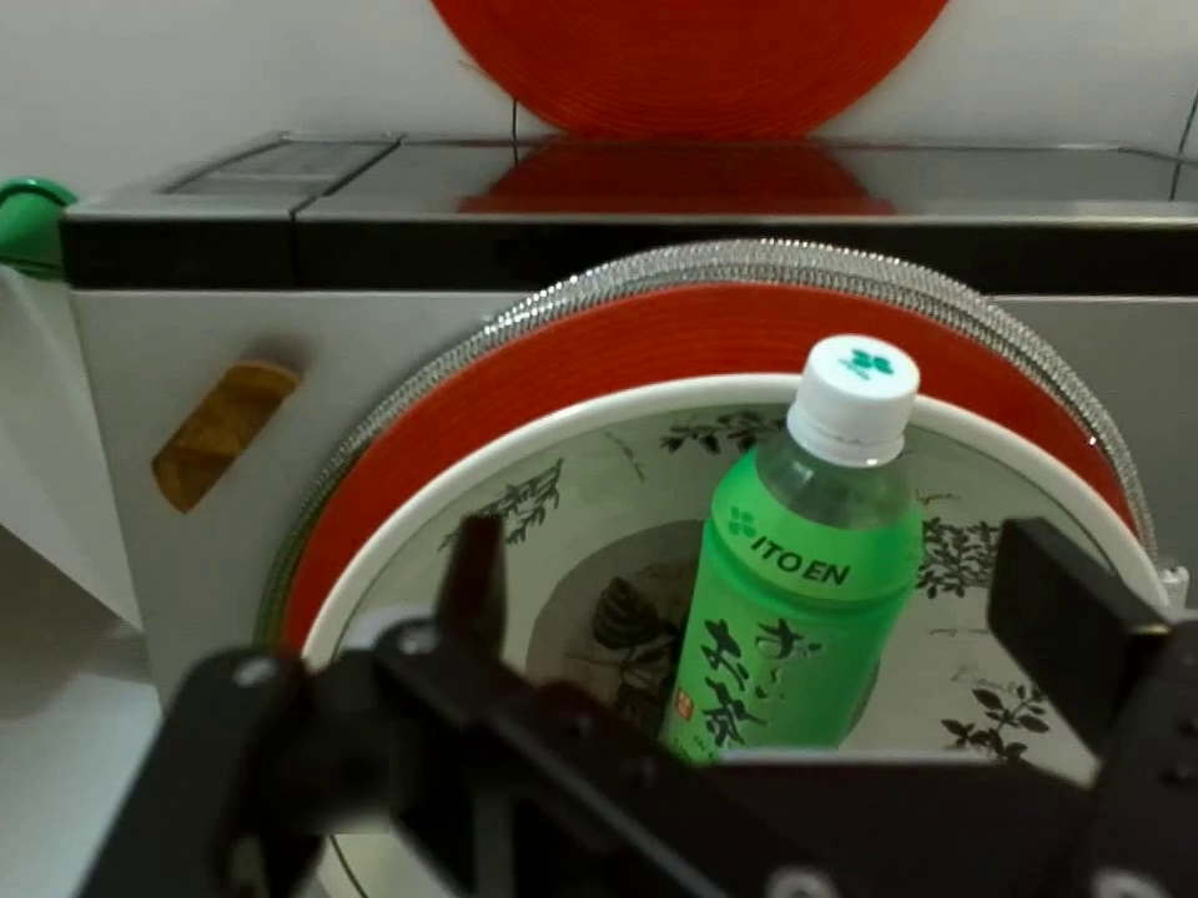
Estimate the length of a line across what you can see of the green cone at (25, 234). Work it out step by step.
Actual size ~ 6.5 cm
Opposite edges: (18, 271), (37, 178)
Size in pixels = sqrt((37 - 18)**2 + (271 - 178)**2) = 95 px
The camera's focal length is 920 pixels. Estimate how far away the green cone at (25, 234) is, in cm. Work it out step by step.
Depth = focal length * actual size / size in pixels = 920 * 6.5 / 95 = 62.9 cm
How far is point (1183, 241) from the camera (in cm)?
34.2
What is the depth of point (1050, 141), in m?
0.617
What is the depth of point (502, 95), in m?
0.597
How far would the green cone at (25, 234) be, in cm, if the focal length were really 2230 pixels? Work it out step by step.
Depth = focal length * actual size / size in pixels = 2230 * 6.5 / 95 = 152.6 cm
